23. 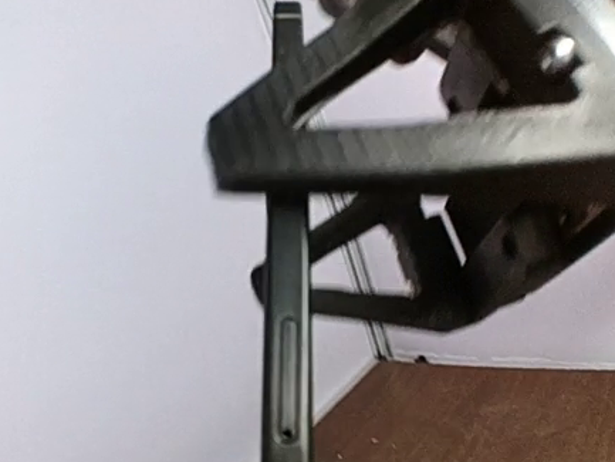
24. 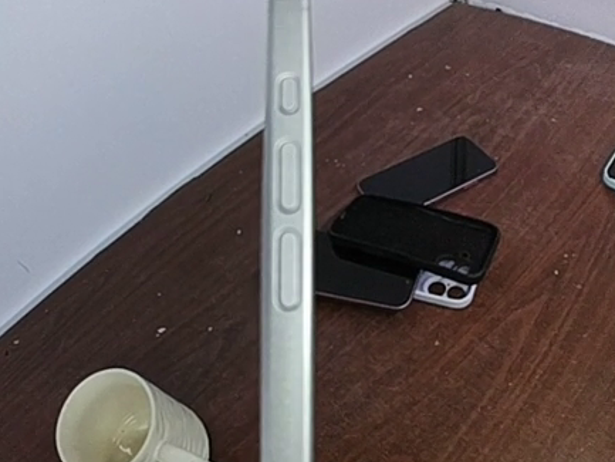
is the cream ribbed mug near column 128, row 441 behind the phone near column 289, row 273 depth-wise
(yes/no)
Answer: yes
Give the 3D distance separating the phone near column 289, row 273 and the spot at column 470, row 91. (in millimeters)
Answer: Roughly 604 millimeters.
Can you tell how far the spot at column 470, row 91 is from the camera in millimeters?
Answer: It's about 597 millimeters away.
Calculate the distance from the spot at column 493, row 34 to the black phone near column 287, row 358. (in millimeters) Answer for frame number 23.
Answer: Best guess: 73 millimeters.
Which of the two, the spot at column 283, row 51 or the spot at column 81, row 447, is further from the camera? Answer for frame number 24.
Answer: The spot at column 81, row 447 is further.
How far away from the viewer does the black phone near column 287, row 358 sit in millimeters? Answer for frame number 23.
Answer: I'd say 69 millimeters.
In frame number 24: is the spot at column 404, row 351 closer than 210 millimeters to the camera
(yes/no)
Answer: no
